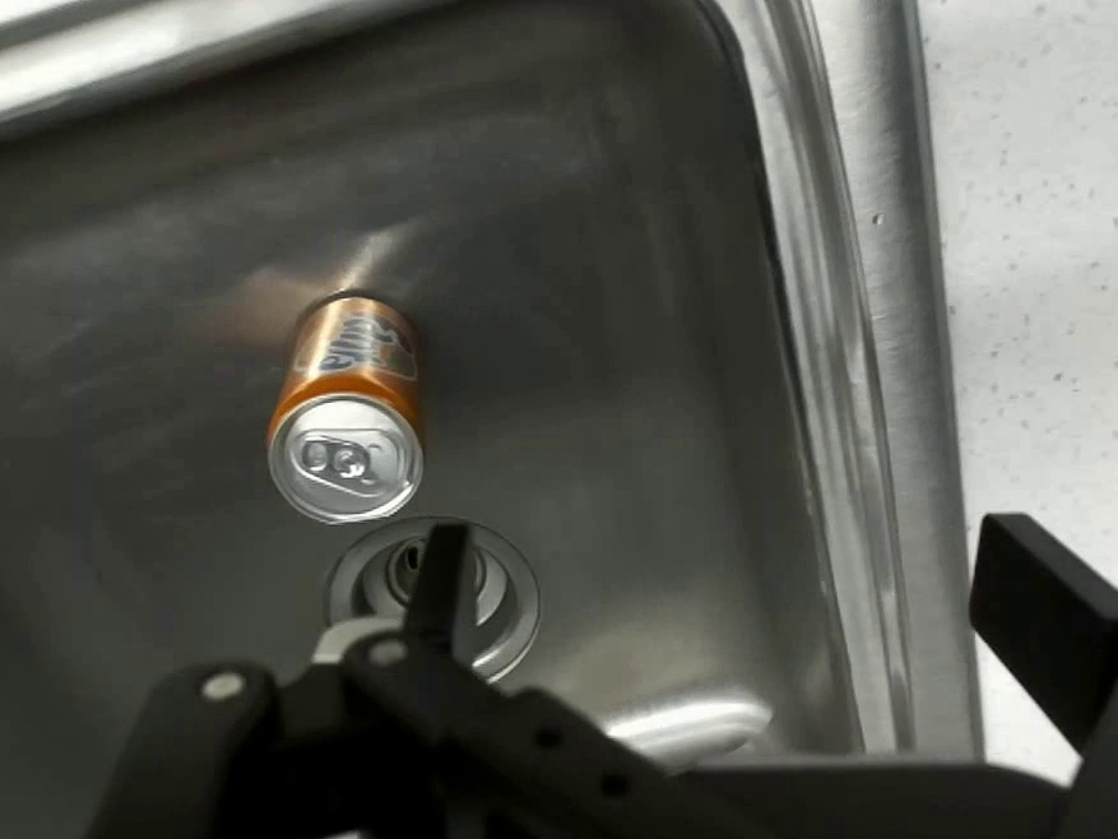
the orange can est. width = 51 millimetres
